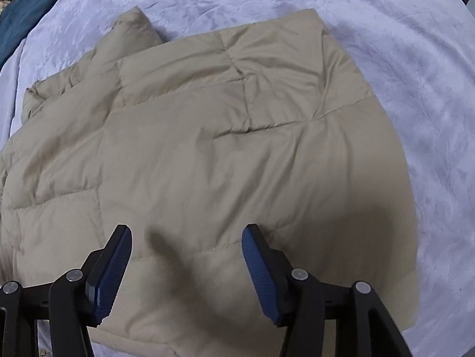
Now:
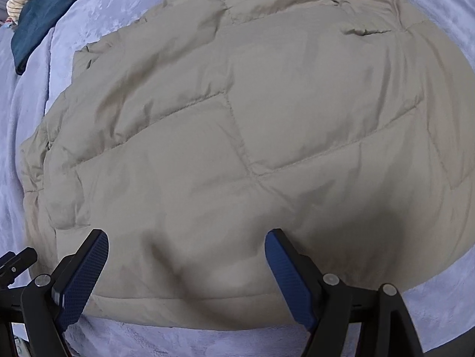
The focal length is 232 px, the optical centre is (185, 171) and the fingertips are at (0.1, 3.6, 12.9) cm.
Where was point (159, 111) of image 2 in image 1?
[58, 190]
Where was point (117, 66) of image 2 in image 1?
[38, 136]
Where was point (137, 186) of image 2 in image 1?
[48, 241]
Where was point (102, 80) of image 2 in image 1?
[30, 146]
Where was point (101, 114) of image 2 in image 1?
[26, 180]
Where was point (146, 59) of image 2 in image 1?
[52, 140]
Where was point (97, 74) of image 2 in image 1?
[29, 136]
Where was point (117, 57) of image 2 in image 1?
[37, 128]
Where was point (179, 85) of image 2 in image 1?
[69, 173]
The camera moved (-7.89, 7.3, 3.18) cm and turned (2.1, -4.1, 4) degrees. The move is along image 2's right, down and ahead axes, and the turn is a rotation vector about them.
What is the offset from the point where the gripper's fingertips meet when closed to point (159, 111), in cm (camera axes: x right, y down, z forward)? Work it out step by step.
Same point in image 1: (58, 190)
Lens distortion: significant, but it mostly cancels in the depth
With the camera's turn undone = (58, 190) rotated by (-2.1, 4.1, -4) degrees = (80, 206)
Disparity in y = 206 - 111 = 95 px
Pixels from centre = 206 - 171 = 35 px
Depth = (focal length * move down - pixels from centre * move ahead) / disparity = (232 * 7.3 - 35 * 3.18) / 95 = (1693.6 - 111.3) / 95 = 1582.3 / 95 = 16.7 cm
Right of the camera = (x - centre x) * depth / focal length = (159 - 185) * 16.7 / 232 = -1.9 cm
Down from the camera = (y - centre y) * depth / focal length = (111 - 171) * 16.7 / 232 = -4.3 cm
From the fingertips = (right, down, depth) - fingertips = (-1.9, -4.3, 16.7) - (0.1, 3.6, 12.9) = (-2.0, -7.9, 3.8) cm
Would closing now pinch that exact spot? no
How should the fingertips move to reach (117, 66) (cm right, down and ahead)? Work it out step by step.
Same point in image 1: (38, 136)
Lens distortion: too large to triangulate
Depth by eye ≈ 18.1 cm
Right of the camera ≈ -5.9 cm
Down from the camera ≈ -9.0 cm
From the fingertips = (right, down, depth) - fingertips = (-5.9, -9.0, 18.1) - (0.1, 3.6, 12.9) = (-6.0, -12.6, 5.2) cm
Would closing now pinch that exact spot? no
